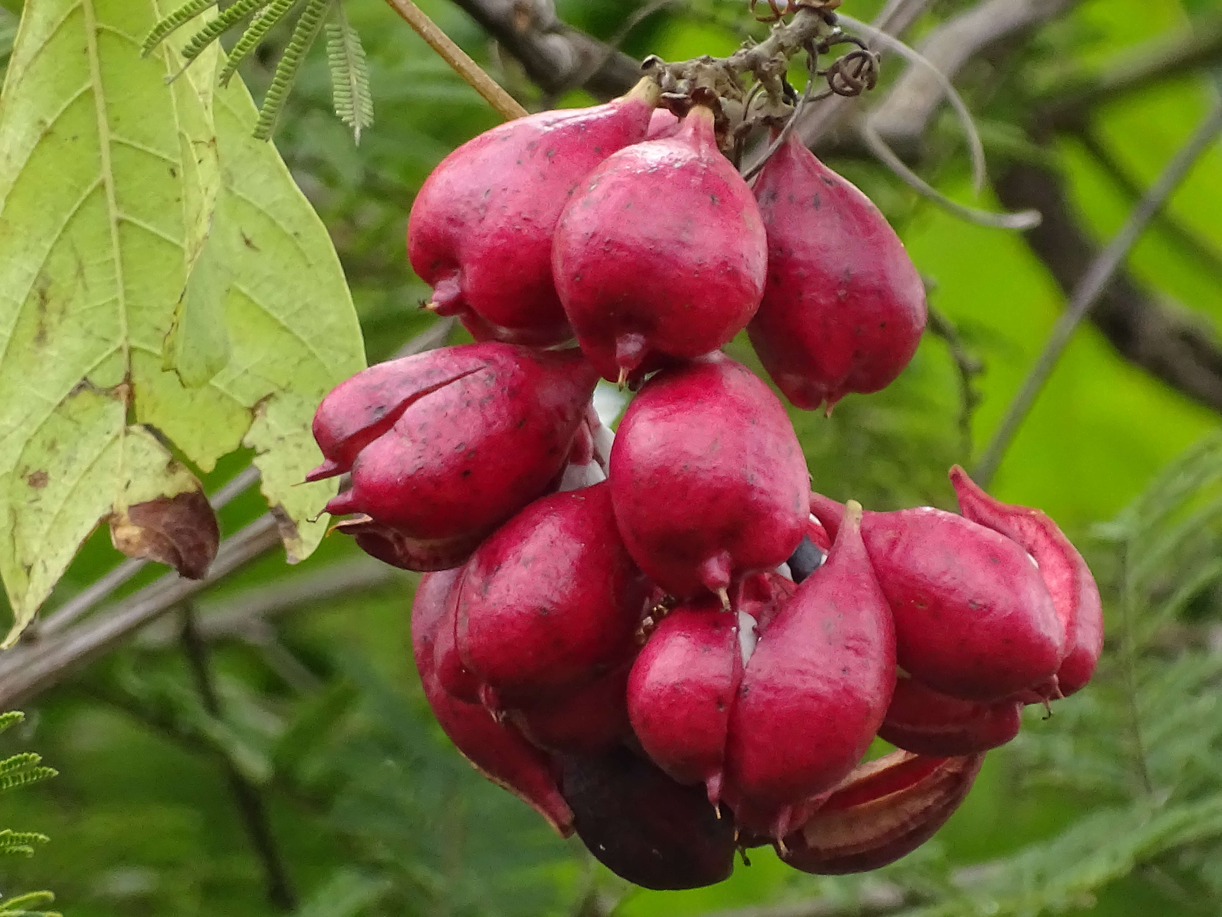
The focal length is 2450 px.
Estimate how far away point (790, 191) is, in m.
0.217
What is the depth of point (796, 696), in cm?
19.6
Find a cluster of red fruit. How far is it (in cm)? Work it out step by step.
Location: (689, 515)
Endpoints: (469, 142), (891, 857)
Apparent span = √((891 − 469)² + (857 − 142)²) = 830 px
Real span ≈ 7.0 cm
Distance from the camera = focal length × real span / apparent span = 2450 × 7.0 / 830 = 20.7 cm
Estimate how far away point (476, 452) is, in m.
0.205
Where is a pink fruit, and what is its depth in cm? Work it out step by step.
Location: (811, 691)
Endpoints: (758, 830), (860, 507)
Apparent span = √((860 − 758)² + (830 − 507)²) = 339 px
Real span ≈ 2.7 cm
Distance from the camera = focal length × real span / apparent span = 2450 × 2.7 / 339 = 19.5 cm
